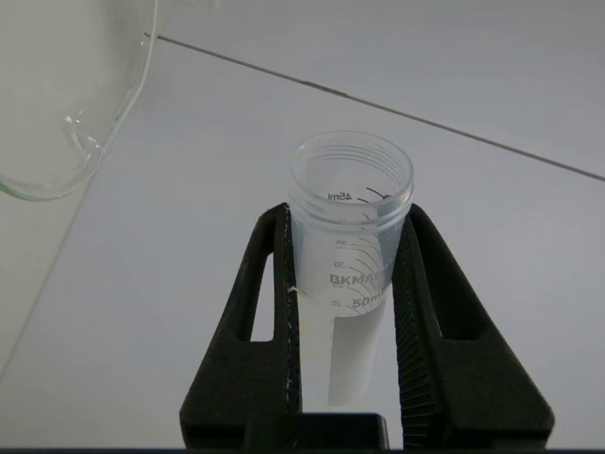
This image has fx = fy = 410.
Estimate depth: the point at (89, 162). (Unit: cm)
About 33.8 centimeters
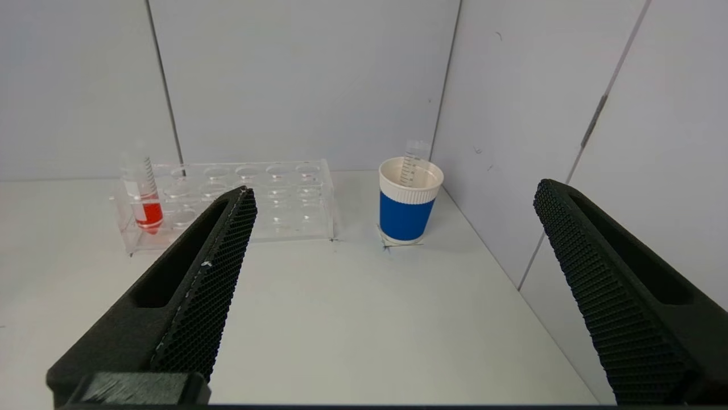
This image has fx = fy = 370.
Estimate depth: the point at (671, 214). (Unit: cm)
About 25.1 centimeters
